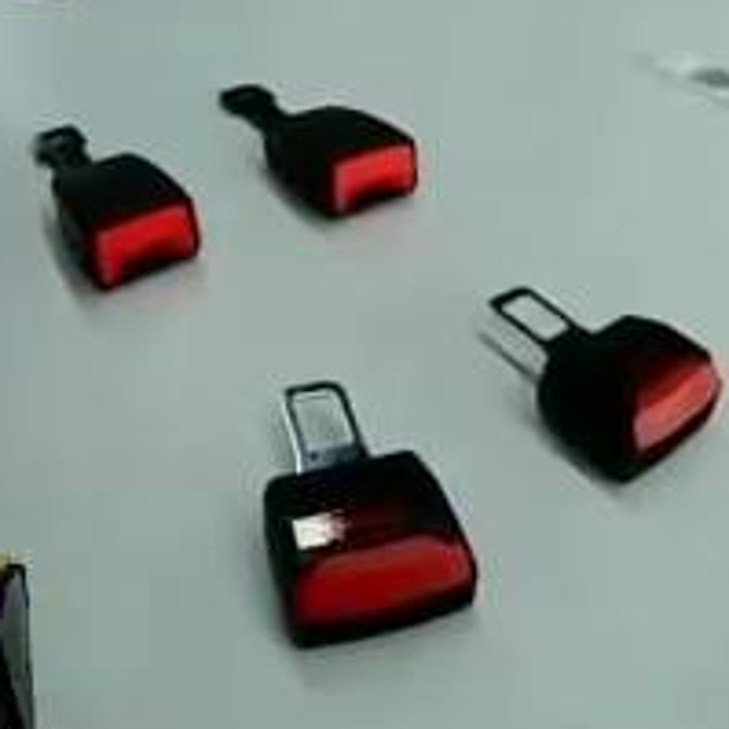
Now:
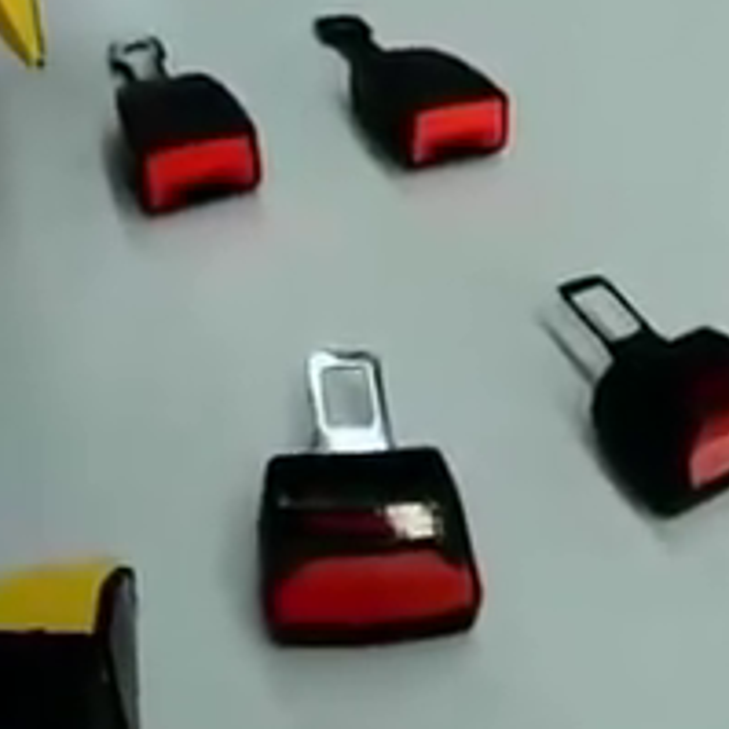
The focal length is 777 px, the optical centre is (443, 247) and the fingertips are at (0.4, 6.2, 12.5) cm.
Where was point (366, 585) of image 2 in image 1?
[374, 578]
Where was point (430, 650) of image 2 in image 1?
[438, 629]
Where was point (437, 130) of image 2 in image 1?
[354, 179]
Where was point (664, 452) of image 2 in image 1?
[611, 427]
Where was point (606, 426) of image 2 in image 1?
[554, 414]
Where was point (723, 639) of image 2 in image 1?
[693, 580]
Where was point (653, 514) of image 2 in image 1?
[610, 482]
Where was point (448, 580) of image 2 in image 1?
[448, 563]
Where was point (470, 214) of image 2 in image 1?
[396, 249]
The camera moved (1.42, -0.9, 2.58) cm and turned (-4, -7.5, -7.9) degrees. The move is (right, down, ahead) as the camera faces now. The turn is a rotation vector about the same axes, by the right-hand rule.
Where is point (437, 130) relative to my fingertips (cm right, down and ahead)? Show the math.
In image 1: (354, 179)
Lens distortion: small
With the camera's turn undone = (354, 179) rotated by (4, 7.5, 7.9) degrees = (469, 120)
Disparity in x = 469 - 437 = 32 px
Pixels from centre = 469 - 443 = 26 px
Depth = (focal length * move right - pixels from centre * move ahead) / disparity = (777 * 1.42 - 26 * 2.58) / 32 = (1103.34 - 67.08) / 32 = 1036.26 / 32 = 32.4 cm
Right of the camera = (x - centre x) * depth / focal length = (437 - 443) * 32.4 / 777 = -0.3 cm
Down from the camera = (y - centre y) * depth / focal length = (130 - 247) * 32.4 / 777 = -4.9 cm
Offset = (right, down, depth) - fingertips = (-0.3, -4.9, 32.4) - (0.4, 6.2, 12.5) = (-0.7, -11.1, 19.9) cm
Would closing now pinch that exact spot? no
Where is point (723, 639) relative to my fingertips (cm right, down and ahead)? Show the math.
In image 1: (693, 580)
Lens distortion: too large to triangulate
Estimated depth: about 17.9 cm
Right of the camera: about 7.5 cm
Down from the camera: about 10.5 cm
Offset = (right, down, depth) - fingertips = (7.5, 10.5, 17.9) - (0.4, 6.2, 12.5) = (7.1, 4.3, 5.4) cm
Would closing now pinch that exact spot? no
